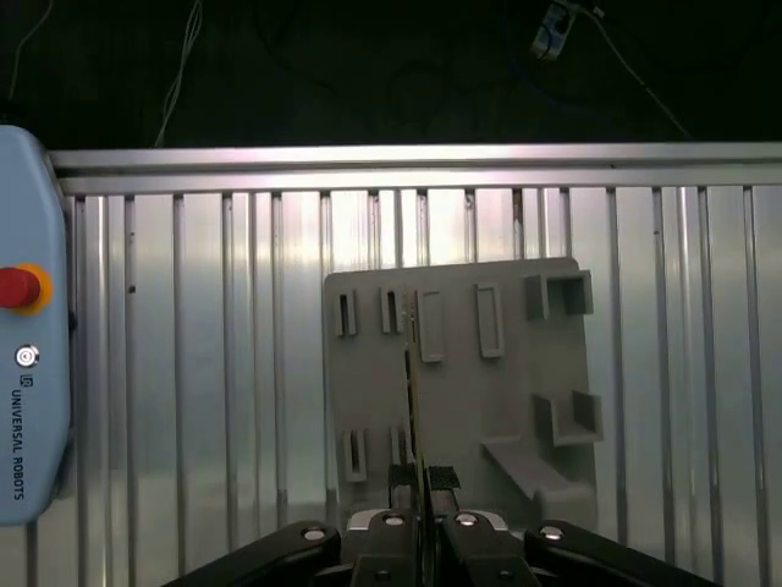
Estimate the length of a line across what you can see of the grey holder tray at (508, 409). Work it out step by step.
Physical span ~ 20.6 cm
Opposite edges: (332, 407), (588, 391)
Span in pixels = sqrt((588 - 332)**2 + (407 - 391)**2) = 256 px
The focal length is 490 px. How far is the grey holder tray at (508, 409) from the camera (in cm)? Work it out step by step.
Depth = focal length * physical span / span in pixels = 490 * 20.6 / 256 = 39.4 cm
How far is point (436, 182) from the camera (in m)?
0.399
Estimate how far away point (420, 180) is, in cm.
39.9
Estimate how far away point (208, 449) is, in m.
0.387
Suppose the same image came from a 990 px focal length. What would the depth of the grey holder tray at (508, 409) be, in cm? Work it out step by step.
Depth = focal length * physical span / span in pixels = 990 * 20.6 / 256 = 79.7 cm
